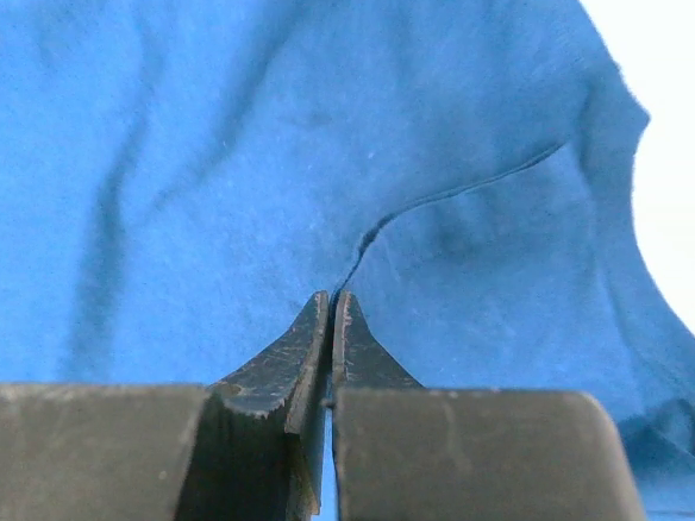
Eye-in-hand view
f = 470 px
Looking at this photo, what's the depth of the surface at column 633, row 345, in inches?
Approx. 8.8 in
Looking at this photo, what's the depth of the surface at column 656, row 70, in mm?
Approx. 205 mm
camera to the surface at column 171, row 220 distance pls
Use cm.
Approx. 21.2 cm
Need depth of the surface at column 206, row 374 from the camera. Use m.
Approx. 0.227 m
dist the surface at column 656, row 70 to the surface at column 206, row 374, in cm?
Approx. 25.1 cm
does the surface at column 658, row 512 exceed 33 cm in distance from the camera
No
